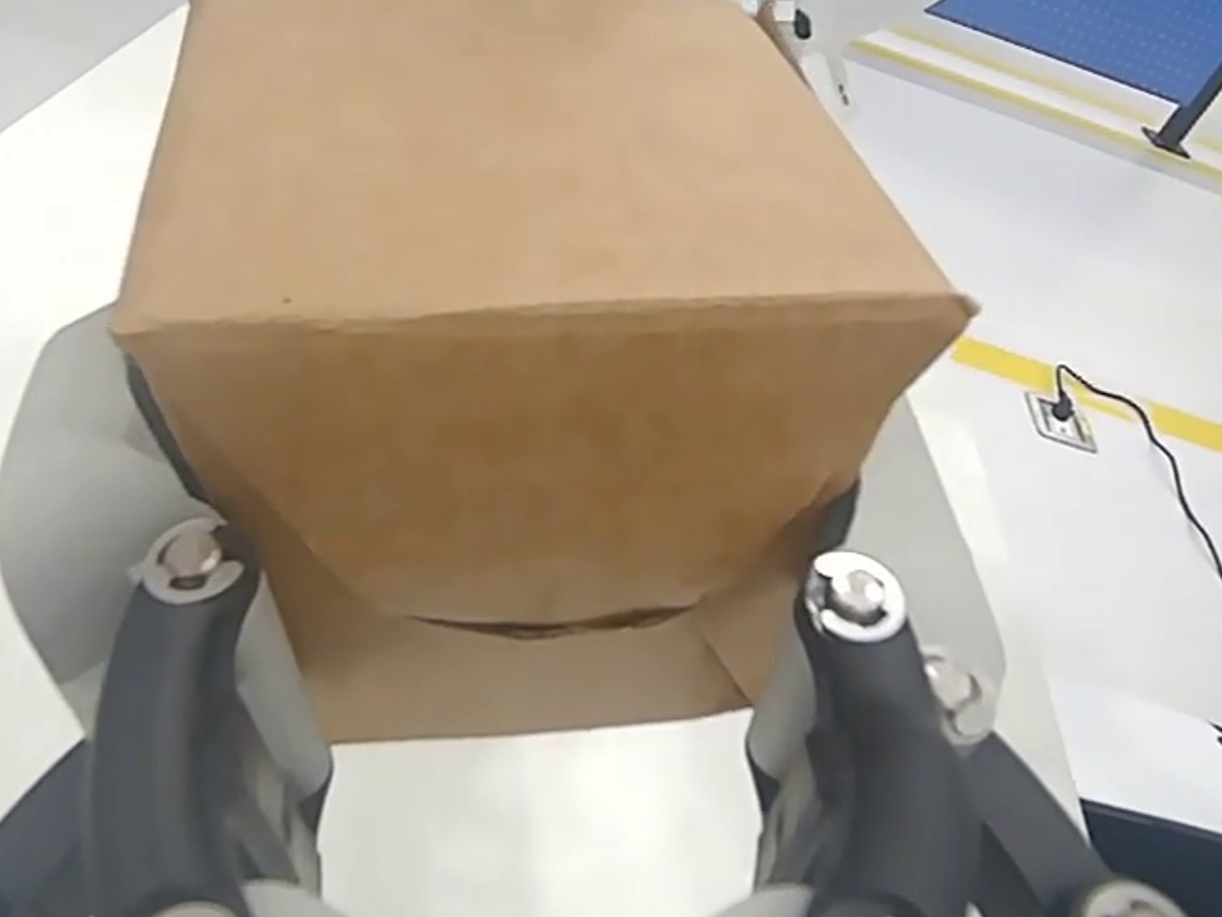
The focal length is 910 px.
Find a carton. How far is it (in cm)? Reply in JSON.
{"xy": [496, 190], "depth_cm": 9.0}
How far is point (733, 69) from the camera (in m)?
0.111
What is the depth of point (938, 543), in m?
0.101
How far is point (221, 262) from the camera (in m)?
0.081
